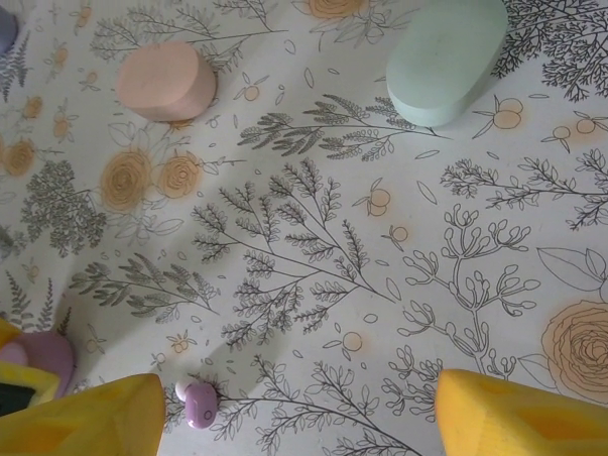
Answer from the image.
1. Turning the camera which way, left or right, would fail to move the mushroom-shaped purple bud toward the centre of the frame?
1) right
2) left
1
2. With sorted(objs, key=lambda o: o.x), would the peach case near <165, 81> appear after or before a detection at the image's centre column?
1) after
2) before
2
3. Which half, top or bottom, does the mint case near <447, 59> occupy after the frame is given a three-quarter turn clockwise?
1) top
2) bottom
1
